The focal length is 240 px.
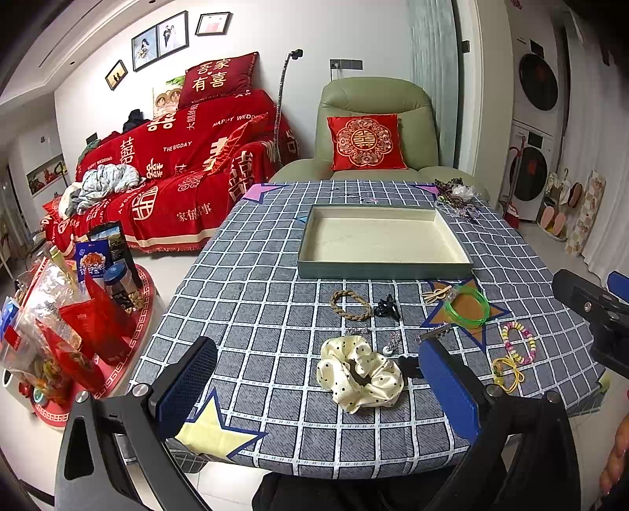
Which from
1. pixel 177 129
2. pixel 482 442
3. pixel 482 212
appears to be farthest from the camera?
pixel 177 129

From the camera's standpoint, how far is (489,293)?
13.03 inches

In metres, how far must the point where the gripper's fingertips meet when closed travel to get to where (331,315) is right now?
0.204

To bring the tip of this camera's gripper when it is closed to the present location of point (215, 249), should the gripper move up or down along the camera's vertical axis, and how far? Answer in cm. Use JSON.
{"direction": "up", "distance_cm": 7.7}

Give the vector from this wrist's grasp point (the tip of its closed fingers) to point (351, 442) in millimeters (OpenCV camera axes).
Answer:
(34, 139, 65)

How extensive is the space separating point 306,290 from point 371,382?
0.590 ft

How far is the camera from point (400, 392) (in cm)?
22.1

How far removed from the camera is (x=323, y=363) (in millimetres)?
225

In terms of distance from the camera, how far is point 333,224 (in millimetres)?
520

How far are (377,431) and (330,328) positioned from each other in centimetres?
14.7

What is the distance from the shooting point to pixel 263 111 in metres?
1.483

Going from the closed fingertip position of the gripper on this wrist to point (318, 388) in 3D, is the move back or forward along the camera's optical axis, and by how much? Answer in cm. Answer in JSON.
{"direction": "forward", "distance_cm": 11.7}

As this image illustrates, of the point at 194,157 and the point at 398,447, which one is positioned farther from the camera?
the point at 194,157

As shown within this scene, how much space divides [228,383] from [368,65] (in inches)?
86.16

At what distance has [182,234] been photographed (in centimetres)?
133.2

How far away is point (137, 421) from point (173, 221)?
59.98 inches

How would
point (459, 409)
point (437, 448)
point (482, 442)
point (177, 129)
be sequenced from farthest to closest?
1. point (177, 129)
2. point (437, 448)
3. point (459, 409)
4. point (482, 442)

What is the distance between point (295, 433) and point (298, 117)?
2064 mm

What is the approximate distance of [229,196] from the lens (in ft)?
3.858

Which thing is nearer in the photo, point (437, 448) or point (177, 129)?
point (437, 448)

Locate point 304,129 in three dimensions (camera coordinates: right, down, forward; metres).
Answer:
(-0.110, -1.150, 1.769)

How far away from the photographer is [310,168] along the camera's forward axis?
1113mm

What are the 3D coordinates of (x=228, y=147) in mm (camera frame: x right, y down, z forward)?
(-499, -682, 1171)

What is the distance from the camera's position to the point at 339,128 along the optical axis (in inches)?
48.46

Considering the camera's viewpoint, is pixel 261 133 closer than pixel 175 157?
Yes

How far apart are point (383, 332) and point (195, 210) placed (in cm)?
128.7

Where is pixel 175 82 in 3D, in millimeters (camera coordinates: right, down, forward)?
(-1236, -1619, 1359)
